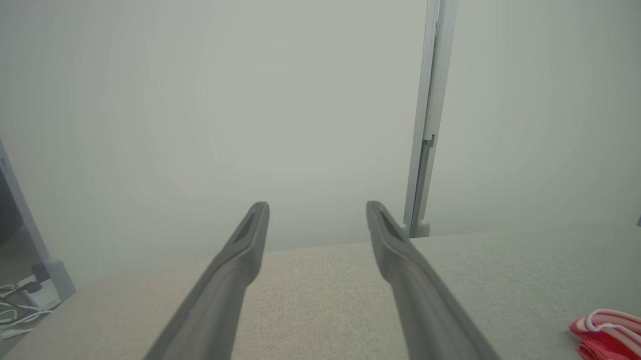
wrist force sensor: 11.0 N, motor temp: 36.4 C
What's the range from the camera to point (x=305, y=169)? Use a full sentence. Along the camera's viewing axis, point (x=305, y=169) is 64 centimeters out.
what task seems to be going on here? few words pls No clear task visible
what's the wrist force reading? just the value 11.0 N
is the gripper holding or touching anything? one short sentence The gripper is open and isn't holding anything.
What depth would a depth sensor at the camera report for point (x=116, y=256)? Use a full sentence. The depth of point (x=116, y=256) is 62 centimeters.
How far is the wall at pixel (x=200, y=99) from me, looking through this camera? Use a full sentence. The estimated depth of the wall at pixel (x=200, y=99) from the camera is 54 centimeters.
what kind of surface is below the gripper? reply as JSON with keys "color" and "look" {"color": "beige", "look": "flat, finely speckled"}
